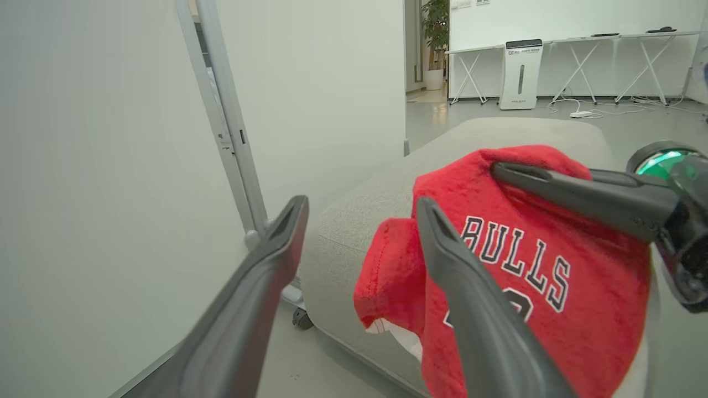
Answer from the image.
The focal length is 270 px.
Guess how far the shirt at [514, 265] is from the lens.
5.3 inches.

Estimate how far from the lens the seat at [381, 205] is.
20.8 inches.

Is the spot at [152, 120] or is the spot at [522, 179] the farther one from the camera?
The spot at [152, 120].

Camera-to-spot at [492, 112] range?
126.1 inches.

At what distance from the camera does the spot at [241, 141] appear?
26.4 inches.

